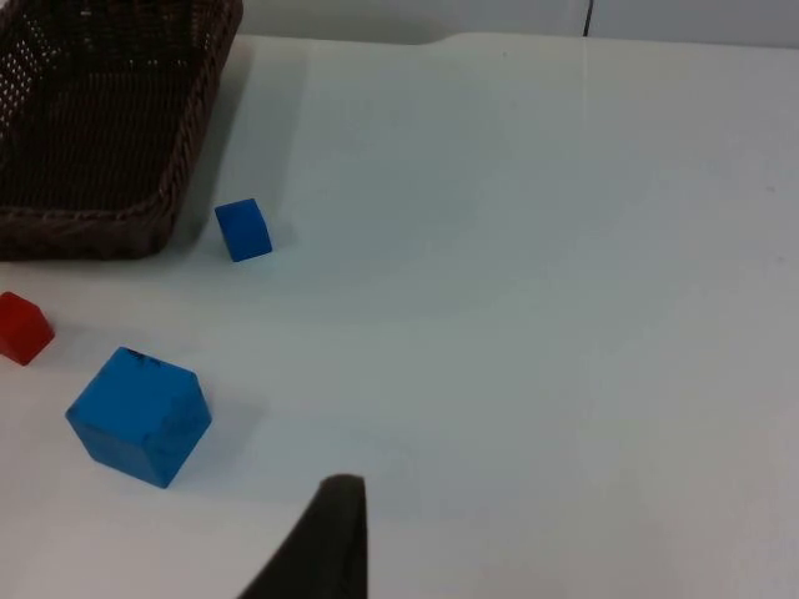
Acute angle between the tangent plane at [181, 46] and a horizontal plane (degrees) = 82
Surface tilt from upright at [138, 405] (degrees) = 88
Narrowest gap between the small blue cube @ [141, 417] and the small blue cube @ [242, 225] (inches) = 4.8
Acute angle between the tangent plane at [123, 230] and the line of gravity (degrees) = 14
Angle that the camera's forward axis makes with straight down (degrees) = 41
